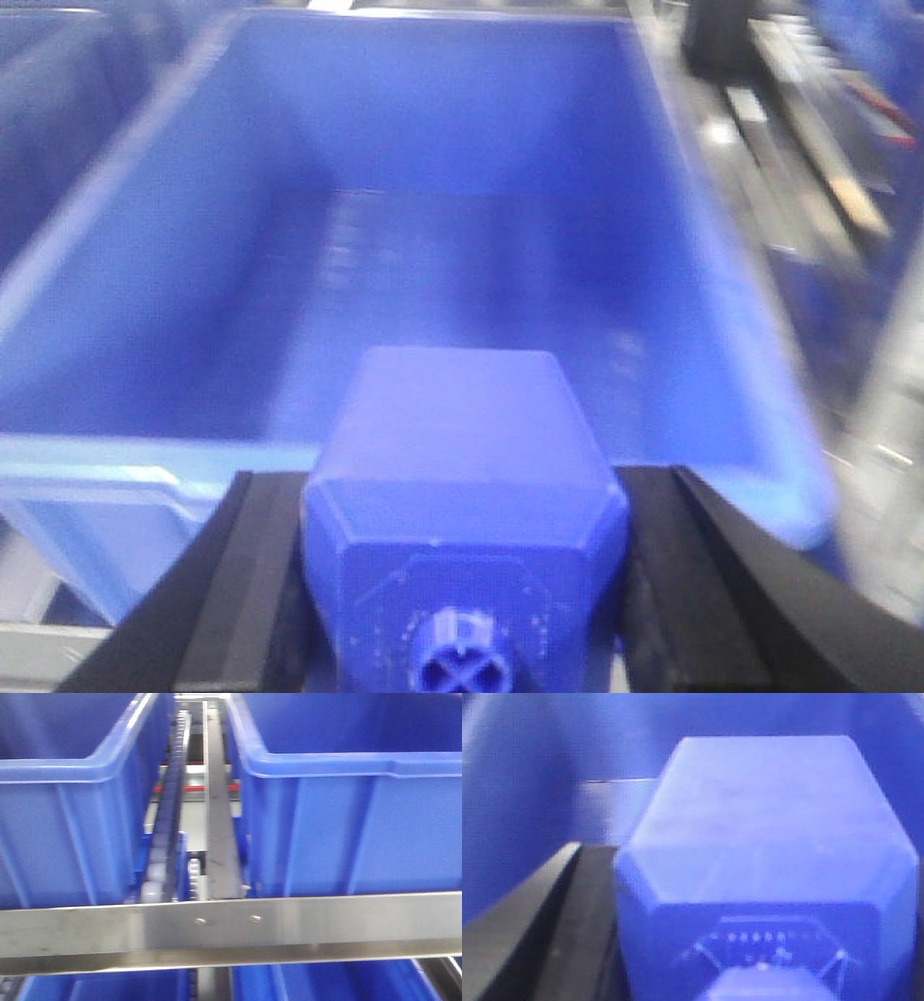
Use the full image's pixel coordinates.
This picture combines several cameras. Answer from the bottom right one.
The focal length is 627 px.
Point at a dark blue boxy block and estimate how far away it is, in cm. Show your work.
Pixel: (768, 867)
Edges: (618, 914), (915, 914)
Size in the image = 915 − 618 = 297 px
Physical size ≈ 4.1 cm
Depth = focal length × physical size ÷ size in the image = 627 × 4.1 ÷ 297 = 8.7 cm
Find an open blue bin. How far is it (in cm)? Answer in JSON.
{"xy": [550, 739], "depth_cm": 59.3}
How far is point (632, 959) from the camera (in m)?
0.087
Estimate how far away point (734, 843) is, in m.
0.088
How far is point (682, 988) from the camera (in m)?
0.083
